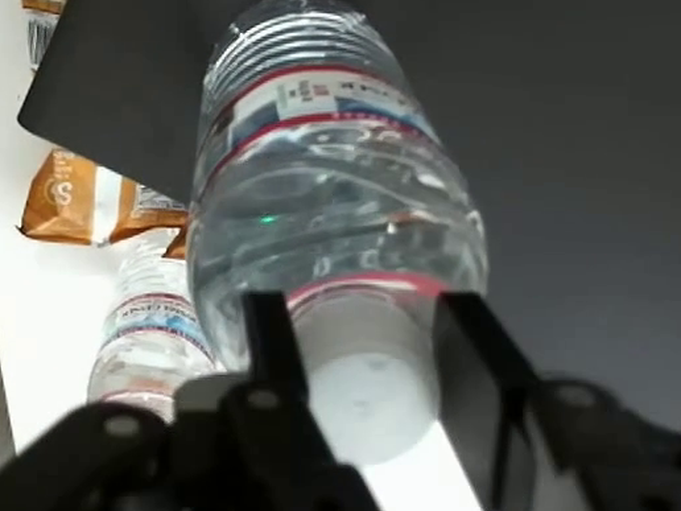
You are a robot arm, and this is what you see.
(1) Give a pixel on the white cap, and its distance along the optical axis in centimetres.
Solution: column 374, row 395, 16.6 cm
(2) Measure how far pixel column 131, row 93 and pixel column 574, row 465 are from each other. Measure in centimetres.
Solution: around 25.9 cm
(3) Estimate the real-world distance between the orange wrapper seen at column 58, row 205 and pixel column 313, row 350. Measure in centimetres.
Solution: around 40.2 cm
